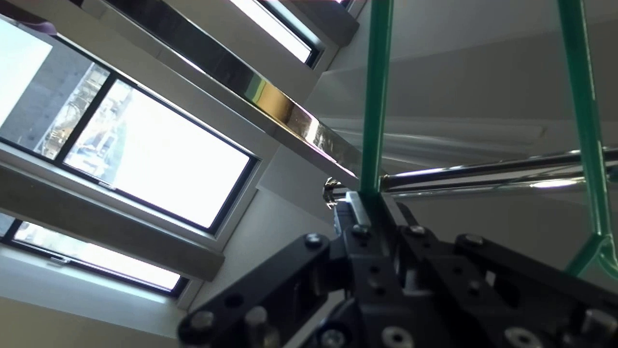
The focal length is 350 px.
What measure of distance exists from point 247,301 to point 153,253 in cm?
480.4

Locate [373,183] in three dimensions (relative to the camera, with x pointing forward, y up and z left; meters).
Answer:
(0.165, -0.004, -0.029)

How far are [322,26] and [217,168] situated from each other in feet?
7.32

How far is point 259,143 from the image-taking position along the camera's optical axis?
4.42m

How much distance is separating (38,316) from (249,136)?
2.79m

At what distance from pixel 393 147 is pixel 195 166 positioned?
10.256 feet

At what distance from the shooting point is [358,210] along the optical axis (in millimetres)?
152

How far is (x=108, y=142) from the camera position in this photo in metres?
4.10

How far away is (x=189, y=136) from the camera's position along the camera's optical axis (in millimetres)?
4384

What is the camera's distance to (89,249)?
459.1 cm

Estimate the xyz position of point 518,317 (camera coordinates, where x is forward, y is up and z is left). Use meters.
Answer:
(0.082, -0.033, -0.048)

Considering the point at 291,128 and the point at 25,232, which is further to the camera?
the point at 25,232

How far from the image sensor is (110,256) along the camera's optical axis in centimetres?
468.7

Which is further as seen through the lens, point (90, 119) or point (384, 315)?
point (90, 119)

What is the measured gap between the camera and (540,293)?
106 millimetres

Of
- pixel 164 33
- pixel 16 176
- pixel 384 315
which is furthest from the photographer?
pixel 16 176

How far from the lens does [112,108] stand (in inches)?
158.35

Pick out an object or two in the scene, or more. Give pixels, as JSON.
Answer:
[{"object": "green hanger", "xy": [377, 96]}]
